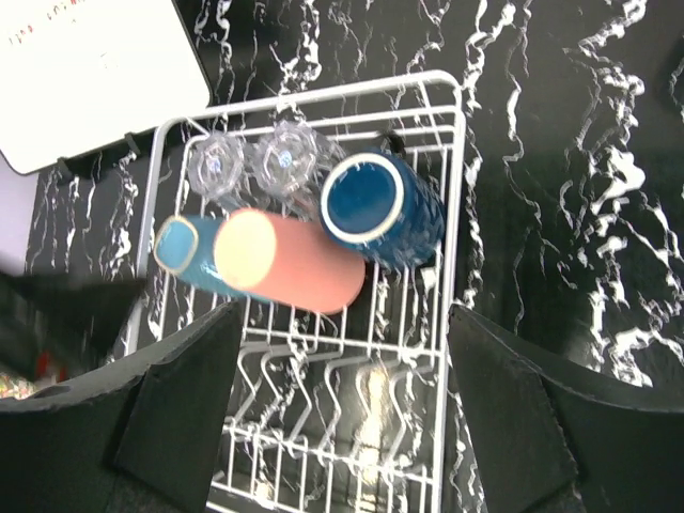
Q: If the salmon-pink tumbler were shoved straight away from the navy mug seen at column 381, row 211, which way would it slide in the camera's view, left or right?
A. right
B. left
A: B. left
Q: Working leftmost-first in the camera view, which should be grasped before the other, the salmon-pink tumbler or the navy mug?
A. the salmon-pink tumbler
B. the navy mug
A: A. the salmon-pink tumbler
